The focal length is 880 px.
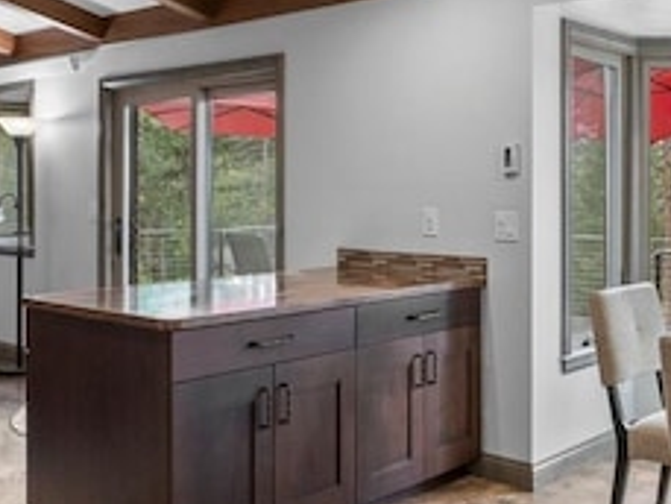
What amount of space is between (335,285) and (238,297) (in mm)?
511

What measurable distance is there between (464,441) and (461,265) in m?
0.77

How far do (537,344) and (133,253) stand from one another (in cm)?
341

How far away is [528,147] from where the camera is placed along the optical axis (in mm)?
3625

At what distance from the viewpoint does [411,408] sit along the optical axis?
3.69 meters

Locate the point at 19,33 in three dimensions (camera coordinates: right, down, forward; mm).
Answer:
(-2232, -1630, 7040)

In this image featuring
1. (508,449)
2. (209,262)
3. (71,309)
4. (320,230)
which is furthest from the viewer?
(209,262)

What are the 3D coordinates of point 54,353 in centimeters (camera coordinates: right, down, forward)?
(-92, 33, 337)

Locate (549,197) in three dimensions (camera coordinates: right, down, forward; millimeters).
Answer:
(939, -236, 3737)

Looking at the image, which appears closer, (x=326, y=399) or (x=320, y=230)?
(x=326, y=399)

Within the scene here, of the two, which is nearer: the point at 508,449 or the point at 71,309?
the point at 71,309

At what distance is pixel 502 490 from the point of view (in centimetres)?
380

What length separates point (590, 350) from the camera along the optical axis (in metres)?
4.08

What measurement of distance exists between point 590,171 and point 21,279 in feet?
14.8

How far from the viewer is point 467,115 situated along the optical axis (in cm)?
387

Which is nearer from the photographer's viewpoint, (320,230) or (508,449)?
(508,449)

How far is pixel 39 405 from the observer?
11.3 ft

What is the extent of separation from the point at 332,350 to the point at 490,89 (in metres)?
1.32

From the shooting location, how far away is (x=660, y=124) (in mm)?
4364

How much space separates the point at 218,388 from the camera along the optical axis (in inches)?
119

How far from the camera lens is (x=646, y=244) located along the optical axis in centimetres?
437

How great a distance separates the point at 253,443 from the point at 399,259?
1.37 m

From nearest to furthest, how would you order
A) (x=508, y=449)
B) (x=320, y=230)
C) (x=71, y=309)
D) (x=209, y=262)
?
1. (x=71, y=309)
2. (x=508, y=449)
3. (x=320, y=230)
4. (x=209, y=262)
